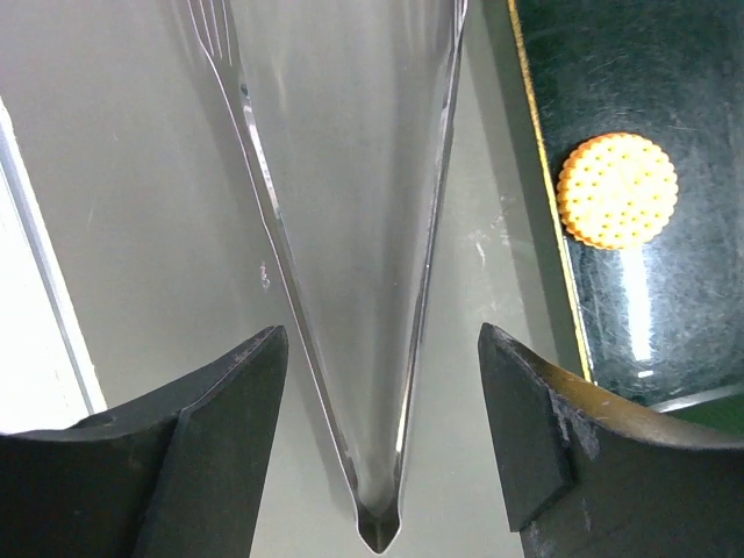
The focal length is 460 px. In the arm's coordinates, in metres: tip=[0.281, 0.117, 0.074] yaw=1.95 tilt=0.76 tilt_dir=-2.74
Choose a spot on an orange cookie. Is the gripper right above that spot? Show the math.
Orange cookie: pixel (619, 188)
Going straight down, the gripper lands at: (384, 306)
Error right in the image ≈ 0.098 m
Error up in the image ≈ 0.051 m
Image right, in the arm's axes = (cos(yaw), sin(yaw)) = (cos(1.95), sin(1.95)) = (-0.370, 0.929)
Image up, in the arm's axes = (-sin(yaw), cos(yaw)) = (-0.929, -0.370)
Move = error right × image right + error up × image up = 0.098 × (-0.370, 0.929) + 0.051 × (-0.929, -0.370) = (-0.084, 0.072) m
Goal = tip + move = (0.281, 0.117) + (-0.084, 0.072) = (0.197, 0.189) m
Length of the move = √((-0.084)² + 0.072²) = 0.111 m
Lined up (within 0.02 m)? 0.111 ≥ 0.02, so no
